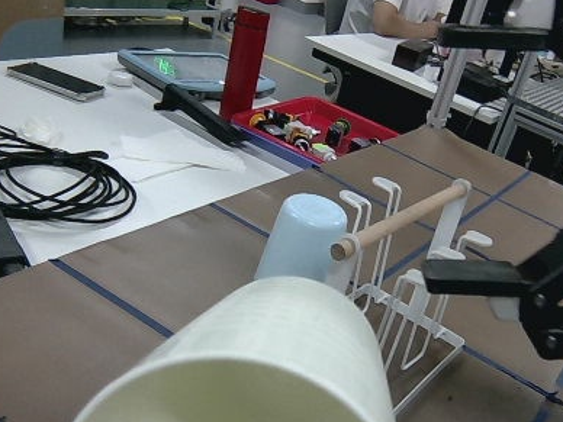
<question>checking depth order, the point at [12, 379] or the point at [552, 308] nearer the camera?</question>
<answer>The point at [552, 308]</answer>
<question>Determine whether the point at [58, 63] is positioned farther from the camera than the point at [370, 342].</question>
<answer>Yes</answer>
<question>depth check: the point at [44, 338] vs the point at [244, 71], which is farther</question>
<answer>The point at [244, 71]</answer>
